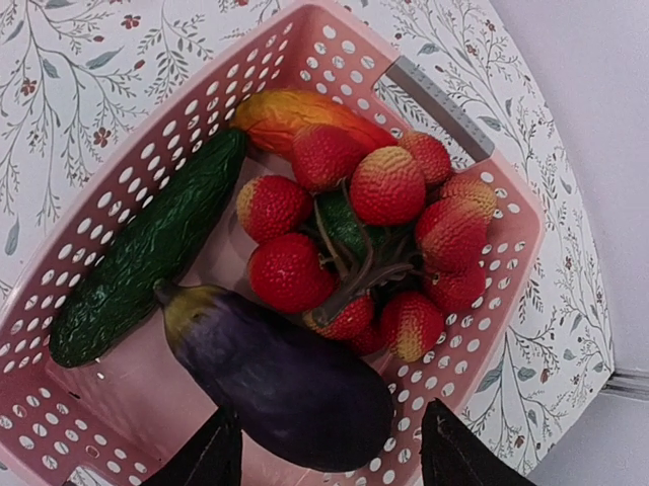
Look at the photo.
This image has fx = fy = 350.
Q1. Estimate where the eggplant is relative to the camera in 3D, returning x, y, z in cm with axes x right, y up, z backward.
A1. (-1.9, -6.4, -14.9)

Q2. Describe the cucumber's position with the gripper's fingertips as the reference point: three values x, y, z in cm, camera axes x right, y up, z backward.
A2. (-9.4, 3.8, -6.5)

